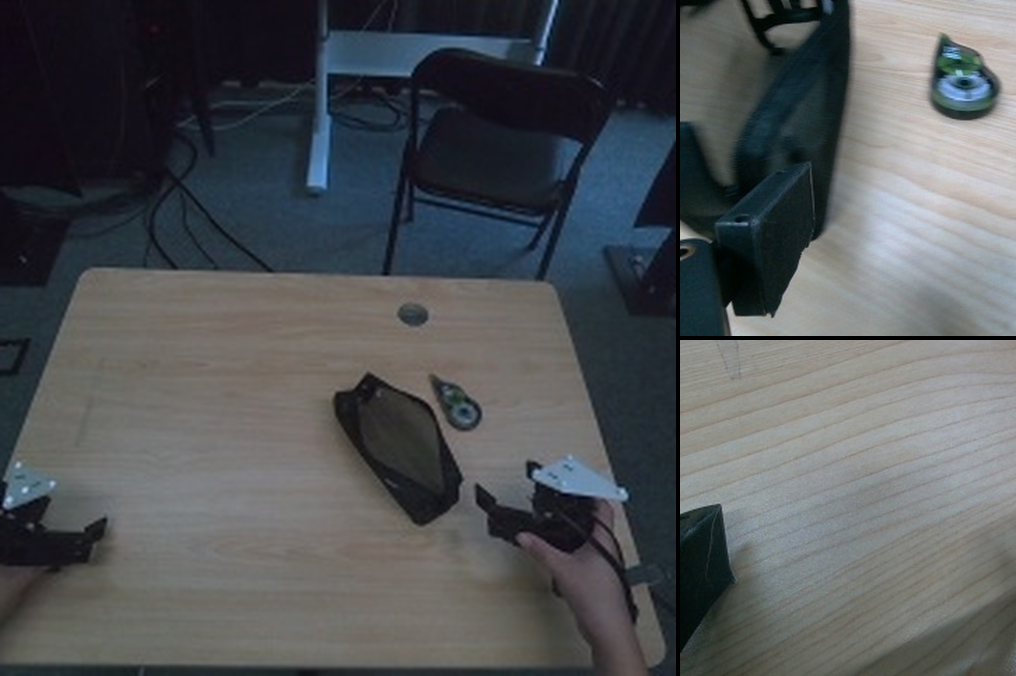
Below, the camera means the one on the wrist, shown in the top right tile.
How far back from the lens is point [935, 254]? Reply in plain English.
From the lens, point [935, 254] is about 142 millimeters away.
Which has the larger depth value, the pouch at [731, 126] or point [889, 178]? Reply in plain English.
Measured from the camera, the farther of the pouch at [731, 126] and point [889, 178] is the pouch at [731, 126].
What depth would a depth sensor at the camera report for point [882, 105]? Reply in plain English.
The z-distance from the camera to point [882, 105] is 219 millimeters.
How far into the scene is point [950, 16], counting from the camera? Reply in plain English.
The distance from the camera to point [950, 16] is 294 millimeters.
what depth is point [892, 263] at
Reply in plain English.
Looking through the camera, point [892, 263] is about 144 millimeters away.
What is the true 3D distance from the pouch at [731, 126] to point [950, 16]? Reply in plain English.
The real-world distance between the pouch at [731, 126] and point [950, 16] is approximately 232 millimeters.
